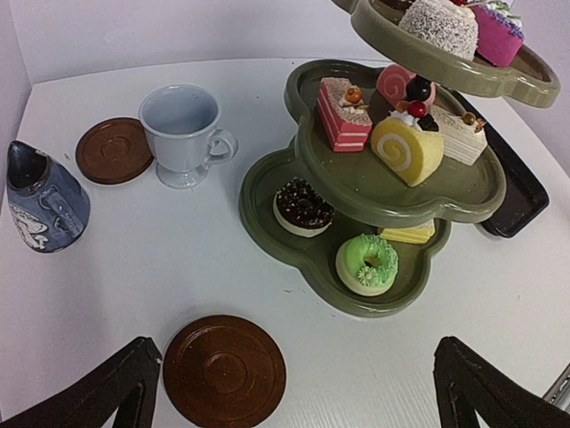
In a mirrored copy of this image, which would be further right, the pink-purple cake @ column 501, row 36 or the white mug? The white mug.
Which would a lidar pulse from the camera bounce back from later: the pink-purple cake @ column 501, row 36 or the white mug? The white mug.
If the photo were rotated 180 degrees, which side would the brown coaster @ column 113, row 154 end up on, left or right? Right.
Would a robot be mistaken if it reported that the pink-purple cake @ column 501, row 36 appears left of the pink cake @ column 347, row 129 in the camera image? Yes.
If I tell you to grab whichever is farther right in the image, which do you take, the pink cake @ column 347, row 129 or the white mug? The pink cake.
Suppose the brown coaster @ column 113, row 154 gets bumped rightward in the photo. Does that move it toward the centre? Yes.
